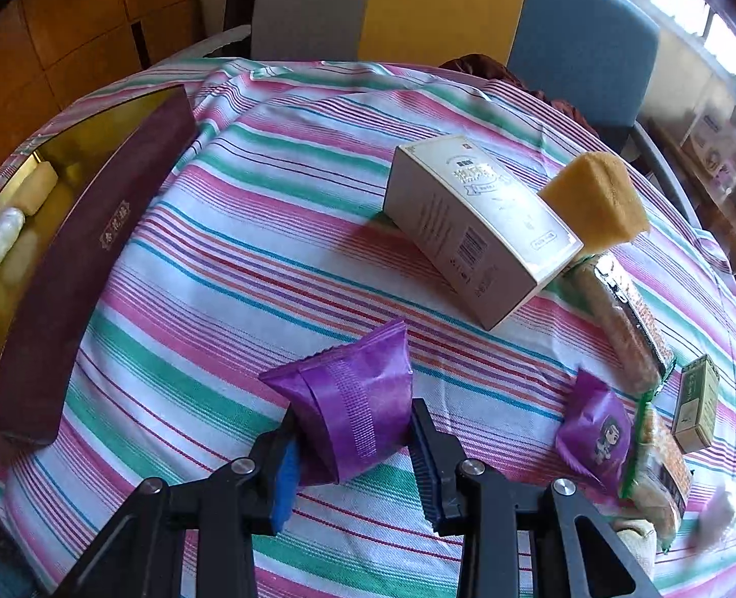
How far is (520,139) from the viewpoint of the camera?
25.8 cm

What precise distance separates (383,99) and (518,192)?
181 mm

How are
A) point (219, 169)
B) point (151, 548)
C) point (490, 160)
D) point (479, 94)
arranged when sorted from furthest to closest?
point (479, 94) → point (219, 169) → point (490, 160) → point (151, 548)

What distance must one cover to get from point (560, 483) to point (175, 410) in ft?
0.492

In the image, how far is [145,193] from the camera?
0.171 metres

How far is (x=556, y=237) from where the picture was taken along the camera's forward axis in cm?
13.0

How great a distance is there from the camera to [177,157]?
20.1 centimetres

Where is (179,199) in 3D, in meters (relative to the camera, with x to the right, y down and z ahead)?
(-0.119, -0.066, 0.167)

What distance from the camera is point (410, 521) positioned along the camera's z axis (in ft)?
0.347

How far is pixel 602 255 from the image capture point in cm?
17.4

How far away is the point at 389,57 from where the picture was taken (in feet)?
2.125

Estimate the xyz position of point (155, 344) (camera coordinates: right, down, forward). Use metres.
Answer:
(-0.105, 0.021, 0.129)

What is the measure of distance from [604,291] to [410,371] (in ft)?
0.494

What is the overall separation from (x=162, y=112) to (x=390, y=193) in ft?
0.594

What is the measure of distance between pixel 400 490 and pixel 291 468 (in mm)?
58

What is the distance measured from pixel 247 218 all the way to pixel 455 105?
22.6 centimetres

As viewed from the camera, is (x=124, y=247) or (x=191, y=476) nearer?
(x=191, y=476)

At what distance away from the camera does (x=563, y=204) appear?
0.156 meters

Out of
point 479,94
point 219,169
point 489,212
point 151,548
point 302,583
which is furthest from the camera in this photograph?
point 479,94

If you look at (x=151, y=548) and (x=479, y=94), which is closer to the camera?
(x=151, y=548)

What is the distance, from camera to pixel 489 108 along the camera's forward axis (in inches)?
10.03

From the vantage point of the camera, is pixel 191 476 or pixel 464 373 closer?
pixel 191 476

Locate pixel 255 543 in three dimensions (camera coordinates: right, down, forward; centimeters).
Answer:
(-4.6, 9.9, 9.3)
